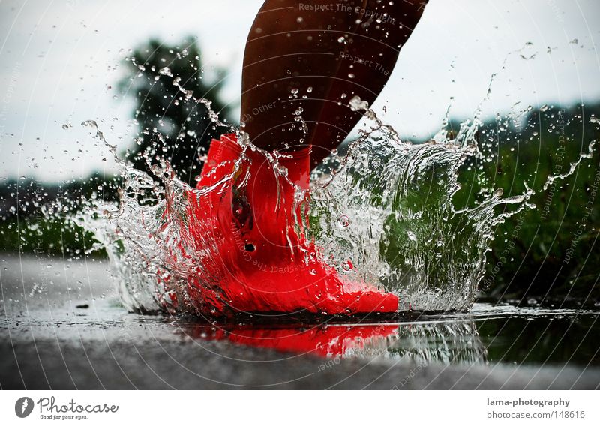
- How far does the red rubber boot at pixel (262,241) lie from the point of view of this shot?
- The distance from the camera to the red rubber boot at pixel (262,241) is 122.3 centimetres.
